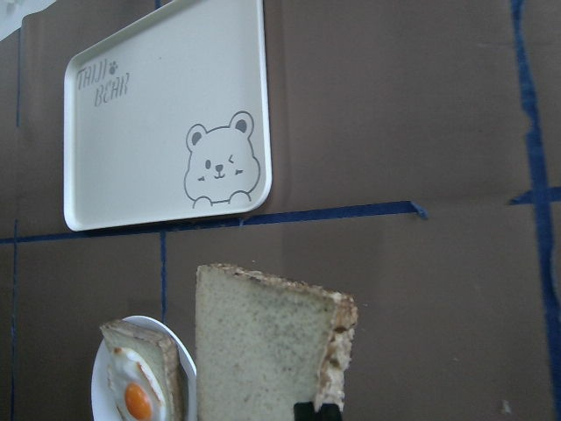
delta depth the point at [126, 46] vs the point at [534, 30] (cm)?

About 28.6 cm

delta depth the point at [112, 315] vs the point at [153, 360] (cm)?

About 12.2 cm

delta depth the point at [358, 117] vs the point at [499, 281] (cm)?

About 7.4 cm

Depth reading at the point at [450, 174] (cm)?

About 31.9 cm

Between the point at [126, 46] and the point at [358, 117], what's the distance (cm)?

About 39.1 cm

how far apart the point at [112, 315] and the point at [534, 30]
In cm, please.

About 55.7 cm

